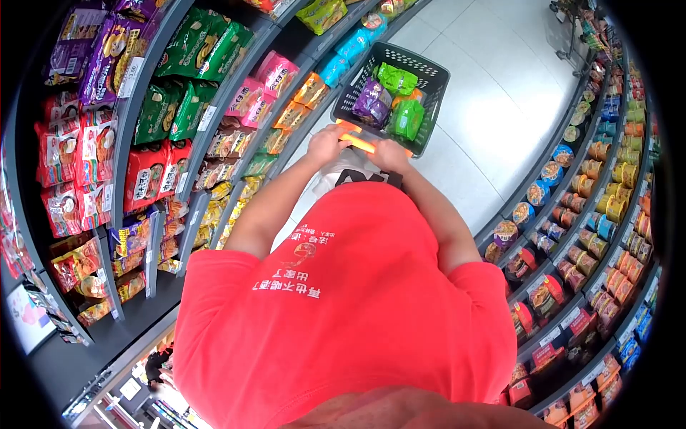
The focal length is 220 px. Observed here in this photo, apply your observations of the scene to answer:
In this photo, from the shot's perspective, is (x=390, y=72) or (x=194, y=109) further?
(x=390, y=72)

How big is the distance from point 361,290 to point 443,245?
0.252 meters

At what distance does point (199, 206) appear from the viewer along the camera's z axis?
97.1 centimetres

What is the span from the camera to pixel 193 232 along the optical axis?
1035 mm

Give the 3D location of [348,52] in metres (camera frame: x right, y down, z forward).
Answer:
(0.094, -0.859, 0.954)

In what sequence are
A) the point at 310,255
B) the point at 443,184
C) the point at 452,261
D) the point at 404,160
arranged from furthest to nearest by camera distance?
the point at 443,184 → the point at 404,160 → the point at 452,261 → the point at 310,255

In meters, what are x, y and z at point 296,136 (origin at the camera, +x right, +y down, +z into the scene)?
(-0.218, -0.482, 1.331)

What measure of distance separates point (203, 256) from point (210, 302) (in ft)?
0.279

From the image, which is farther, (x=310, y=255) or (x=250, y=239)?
(x=250, y=239)

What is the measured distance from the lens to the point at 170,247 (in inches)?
41.60

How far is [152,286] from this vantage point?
3.080ft

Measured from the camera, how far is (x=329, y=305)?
21.2 cm

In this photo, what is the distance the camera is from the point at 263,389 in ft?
0.461

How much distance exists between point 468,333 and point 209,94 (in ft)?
2.807

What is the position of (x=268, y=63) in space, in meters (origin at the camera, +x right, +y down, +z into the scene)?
(-0.254, -0.605, 0.721)

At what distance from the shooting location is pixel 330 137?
52.1 centimetres

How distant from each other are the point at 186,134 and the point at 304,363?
74.6cm

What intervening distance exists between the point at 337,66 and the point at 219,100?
0.711 m

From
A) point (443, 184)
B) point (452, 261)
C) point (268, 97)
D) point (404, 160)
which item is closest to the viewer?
point (452, 261)

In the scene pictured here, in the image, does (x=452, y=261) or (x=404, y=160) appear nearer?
(x=452, y=261)

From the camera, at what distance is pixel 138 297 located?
92.1cm

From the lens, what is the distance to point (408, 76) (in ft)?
2.828

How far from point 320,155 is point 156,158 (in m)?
0.549
